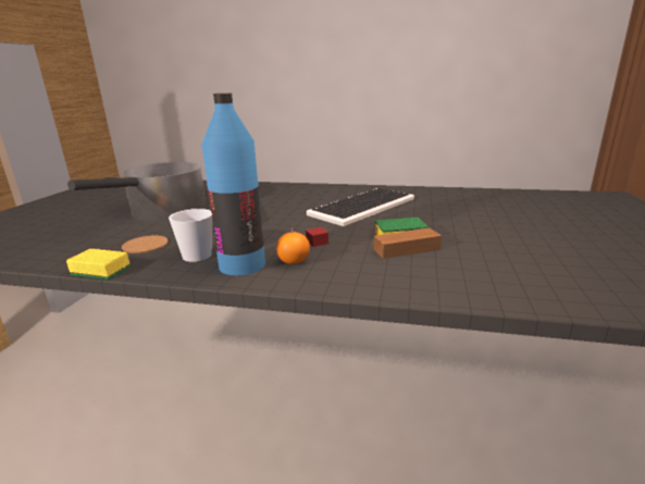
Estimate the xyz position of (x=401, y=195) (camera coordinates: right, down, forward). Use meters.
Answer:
(0.226, -0.133, 1.142)

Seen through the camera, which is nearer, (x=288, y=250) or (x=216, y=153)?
(x=216, y=153)

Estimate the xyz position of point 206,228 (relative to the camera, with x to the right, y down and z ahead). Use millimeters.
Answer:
(-226, -26, 784)

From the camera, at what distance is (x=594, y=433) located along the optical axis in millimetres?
1349

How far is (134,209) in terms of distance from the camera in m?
1.050

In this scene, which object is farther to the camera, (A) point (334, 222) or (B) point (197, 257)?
(A) point (334, 222)

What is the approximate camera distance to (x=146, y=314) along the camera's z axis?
214.1cm

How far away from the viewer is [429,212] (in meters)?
1.044

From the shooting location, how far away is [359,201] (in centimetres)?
109.5

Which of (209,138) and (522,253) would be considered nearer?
(209,138)

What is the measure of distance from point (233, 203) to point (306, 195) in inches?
22.13

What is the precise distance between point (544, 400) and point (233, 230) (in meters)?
1.404

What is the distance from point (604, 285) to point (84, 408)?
67.68 inches

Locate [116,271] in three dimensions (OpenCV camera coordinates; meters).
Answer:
(-0.383, 0.054, 0.754)

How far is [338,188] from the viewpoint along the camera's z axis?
1296mm

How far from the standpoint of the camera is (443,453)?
51.15 inches

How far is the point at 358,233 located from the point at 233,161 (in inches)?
14.26

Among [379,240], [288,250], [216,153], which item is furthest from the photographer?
[379,240]

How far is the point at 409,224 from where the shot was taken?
34.19 inches

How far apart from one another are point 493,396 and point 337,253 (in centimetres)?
109.6

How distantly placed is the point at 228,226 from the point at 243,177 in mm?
90

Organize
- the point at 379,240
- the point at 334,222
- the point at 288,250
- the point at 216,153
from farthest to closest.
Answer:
1. the point at 334,222
2. the point at 379,240
3. the point at 288,250
4. the point at 216,153

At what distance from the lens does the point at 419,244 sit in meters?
0.799
